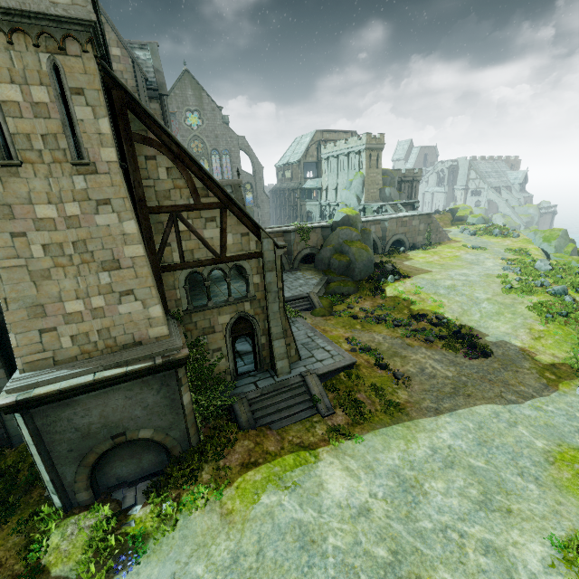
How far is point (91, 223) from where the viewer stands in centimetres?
886

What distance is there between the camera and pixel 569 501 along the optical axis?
9750 mm

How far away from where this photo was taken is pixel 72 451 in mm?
9758

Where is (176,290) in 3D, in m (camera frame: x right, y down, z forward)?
(-4.96, 0.06, 12.76)

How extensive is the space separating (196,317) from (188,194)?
5455 millimetres

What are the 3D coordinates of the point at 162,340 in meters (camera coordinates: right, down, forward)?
(-4.58, 1.84, 10.42)

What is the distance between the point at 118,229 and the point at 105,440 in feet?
24.0

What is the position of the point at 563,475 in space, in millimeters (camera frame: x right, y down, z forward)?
(10066, 6838, 10648)

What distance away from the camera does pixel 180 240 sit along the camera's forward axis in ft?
40.1

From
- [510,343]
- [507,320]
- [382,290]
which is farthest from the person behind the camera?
[382,290]

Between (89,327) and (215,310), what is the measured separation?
533 cm

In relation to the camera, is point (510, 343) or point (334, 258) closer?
point (510, 343)

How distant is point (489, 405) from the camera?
46.4ft

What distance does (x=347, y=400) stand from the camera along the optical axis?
48.1 ft

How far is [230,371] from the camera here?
49.1 feet

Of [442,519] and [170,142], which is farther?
[170,142]

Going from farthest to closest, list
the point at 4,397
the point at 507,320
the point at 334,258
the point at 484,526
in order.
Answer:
1. the point at 334,258
2. the point at 507,320
3. the point at 484,526
4. the point at 4,397

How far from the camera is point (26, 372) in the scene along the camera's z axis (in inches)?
351

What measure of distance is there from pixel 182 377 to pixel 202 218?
6.54 meters

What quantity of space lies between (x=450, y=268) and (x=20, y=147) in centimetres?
3493

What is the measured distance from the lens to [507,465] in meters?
11.2

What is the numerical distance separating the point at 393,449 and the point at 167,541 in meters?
8.82

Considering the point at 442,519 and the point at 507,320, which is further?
the point at 507,320
